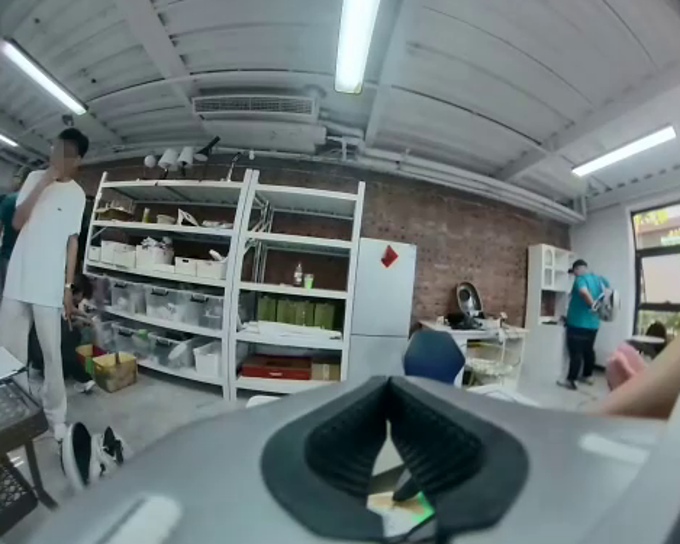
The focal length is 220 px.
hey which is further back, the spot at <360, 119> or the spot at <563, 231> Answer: The spot at <563, 231>.
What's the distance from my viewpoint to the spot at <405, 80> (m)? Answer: 1.50 meters.
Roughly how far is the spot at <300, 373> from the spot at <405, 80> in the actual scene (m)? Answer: 2.80 meters.
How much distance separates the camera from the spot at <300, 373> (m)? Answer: 1.90 meters.
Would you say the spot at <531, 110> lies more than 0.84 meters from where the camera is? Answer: Yes.
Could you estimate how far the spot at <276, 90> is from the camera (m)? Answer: 1.81 meters.
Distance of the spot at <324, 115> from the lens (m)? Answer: 2.13 meters.
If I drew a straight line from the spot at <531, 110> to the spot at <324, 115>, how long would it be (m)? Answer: 2.17 meters.
